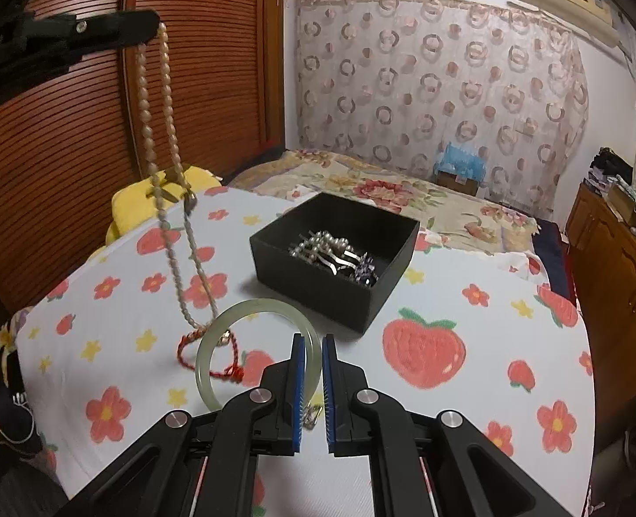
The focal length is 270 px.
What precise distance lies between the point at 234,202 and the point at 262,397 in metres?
0.42

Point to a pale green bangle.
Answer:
[226, 326]

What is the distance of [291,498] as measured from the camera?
12.1cm

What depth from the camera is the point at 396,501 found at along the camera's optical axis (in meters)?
0.04

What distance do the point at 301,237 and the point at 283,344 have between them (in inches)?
5.53

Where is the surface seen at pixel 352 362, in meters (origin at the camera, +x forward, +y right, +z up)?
(0.208, 0.029, -0.084)

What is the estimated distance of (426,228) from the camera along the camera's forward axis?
0.95 meters

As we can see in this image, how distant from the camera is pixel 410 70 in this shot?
153.2cm

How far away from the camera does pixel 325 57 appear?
1.74 metres

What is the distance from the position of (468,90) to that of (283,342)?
2056 mm

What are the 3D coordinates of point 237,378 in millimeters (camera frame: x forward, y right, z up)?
(193, -64, -94)

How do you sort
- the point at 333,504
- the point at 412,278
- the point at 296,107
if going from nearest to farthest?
the point at 333,504, the point at 412,278, the point at 296,107

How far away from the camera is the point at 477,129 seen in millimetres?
1546

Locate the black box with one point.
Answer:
(337,261)

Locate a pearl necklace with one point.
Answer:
(169, 125)

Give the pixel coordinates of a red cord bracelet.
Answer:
[236, 374]

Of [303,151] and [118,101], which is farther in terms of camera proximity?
[303,151]

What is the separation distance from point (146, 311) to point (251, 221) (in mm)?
201

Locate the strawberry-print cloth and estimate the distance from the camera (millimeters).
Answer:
(468, 287), 275 millimeters

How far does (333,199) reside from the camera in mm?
324

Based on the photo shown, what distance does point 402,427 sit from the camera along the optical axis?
0.06 metres

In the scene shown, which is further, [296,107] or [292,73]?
[296,107]
